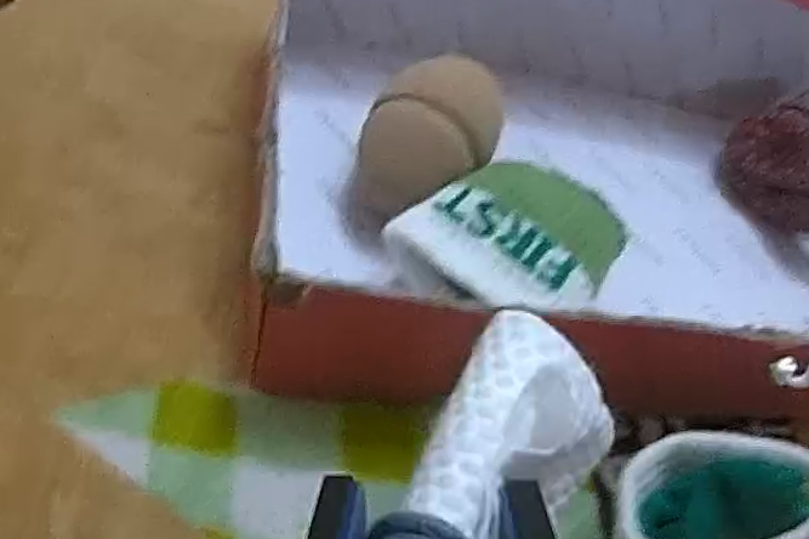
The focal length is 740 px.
**Report the longest visible dimension of the tan ball. I need it in inches.**
~2.1 inches.

**which one is more distant the rolled white waffle cloth or the tan ball**
The tan ball.

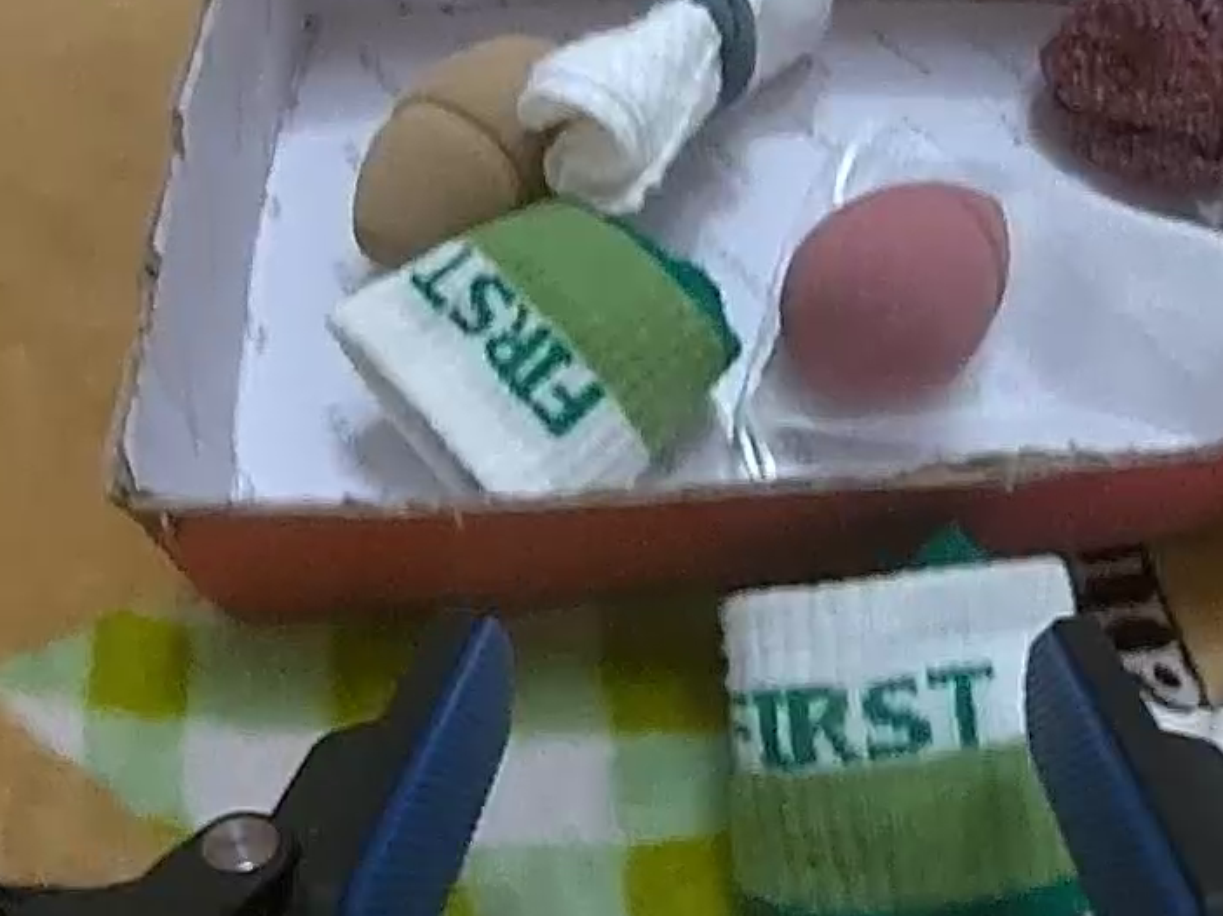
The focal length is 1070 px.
**which one is more distant the pink makeup sponge or the red shoebox**
The pink makeup sponge.

